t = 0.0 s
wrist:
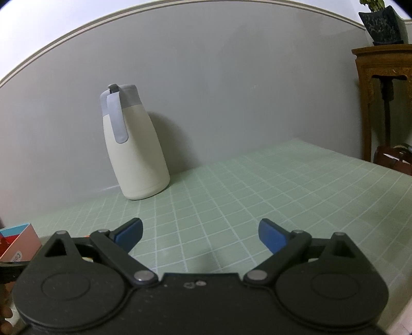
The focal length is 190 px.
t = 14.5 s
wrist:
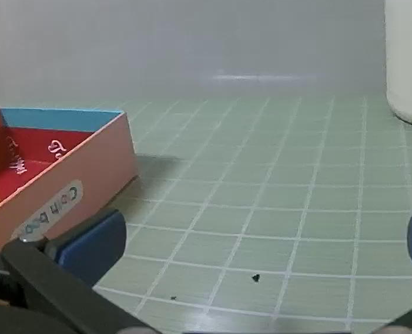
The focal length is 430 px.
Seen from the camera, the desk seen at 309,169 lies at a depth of 34.6 centimeters.
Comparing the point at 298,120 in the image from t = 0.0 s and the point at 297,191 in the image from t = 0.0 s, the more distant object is the point at 298,120 in the image from t = 0.0 s.
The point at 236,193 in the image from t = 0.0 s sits 35.2 centimeters from the camera.
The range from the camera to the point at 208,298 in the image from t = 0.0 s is 4.7 centimeters.
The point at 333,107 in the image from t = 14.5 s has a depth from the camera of 45.9 centimeters.
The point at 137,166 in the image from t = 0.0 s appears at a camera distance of 40.2 centimeters.
